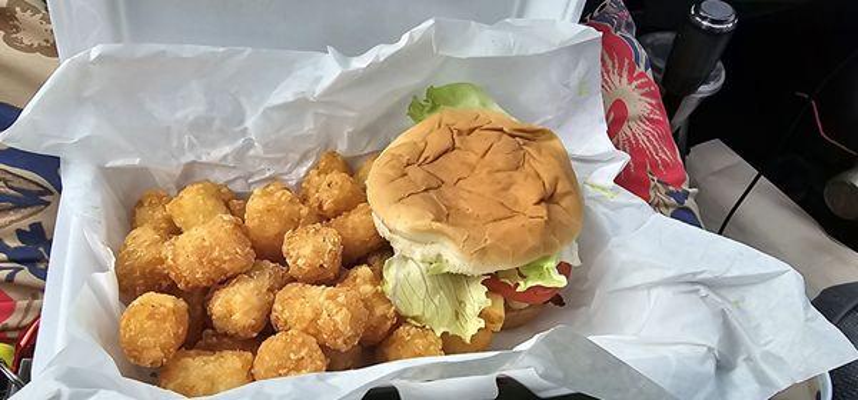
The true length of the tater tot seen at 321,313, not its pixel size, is 4.4 centimeters.
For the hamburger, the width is 10.2 centimeters.
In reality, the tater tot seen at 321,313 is 2.6 centimeters wide.
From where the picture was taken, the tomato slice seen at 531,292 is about 68.9 centimeters away.
